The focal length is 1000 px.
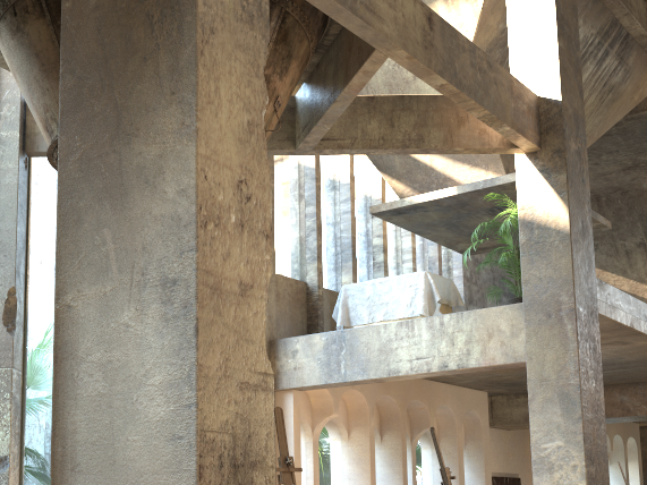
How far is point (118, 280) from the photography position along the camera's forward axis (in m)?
5.33

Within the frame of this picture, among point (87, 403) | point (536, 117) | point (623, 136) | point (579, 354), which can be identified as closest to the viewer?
point (87, 403)

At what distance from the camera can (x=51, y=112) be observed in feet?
29.1

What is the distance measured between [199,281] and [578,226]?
7396 millimetres

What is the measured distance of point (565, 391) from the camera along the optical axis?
10.9m

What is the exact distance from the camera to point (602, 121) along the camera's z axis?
17786 millimetres

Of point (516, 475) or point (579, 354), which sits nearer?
point (579, 354)

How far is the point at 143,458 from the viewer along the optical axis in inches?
195

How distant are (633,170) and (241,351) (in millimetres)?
18273

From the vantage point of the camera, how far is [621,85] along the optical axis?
17.6 meters

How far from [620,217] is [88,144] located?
19748mm

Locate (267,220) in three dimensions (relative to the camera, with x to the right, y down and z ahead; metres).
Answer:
(-0.31, -0.12, 5.58)

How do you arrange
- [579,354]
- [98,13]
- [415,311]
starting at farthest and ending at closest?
[415,311], [579,354], [98,13]

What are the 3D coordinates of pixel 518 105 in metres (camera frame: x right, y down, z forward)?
(2.15, -1.49, 11.33)

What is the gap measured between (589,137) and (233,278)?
13.7m

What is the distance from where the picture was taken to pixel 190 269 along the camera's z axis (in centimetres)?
504

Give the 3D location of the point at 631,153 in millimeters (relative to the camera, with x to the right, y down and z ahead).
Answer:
(6296, -1784, 20890)

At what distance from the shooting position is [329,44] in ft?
34.4

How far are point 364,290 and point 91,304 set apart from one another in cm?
875

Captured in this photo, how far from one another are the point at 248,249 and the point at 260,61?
1.13 m

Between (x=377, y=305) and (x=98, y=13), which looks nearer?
(x=98, y=13)

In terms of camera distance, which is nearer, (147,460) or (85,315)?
(147,460)

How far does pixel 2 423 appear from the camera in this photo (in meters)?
10.4
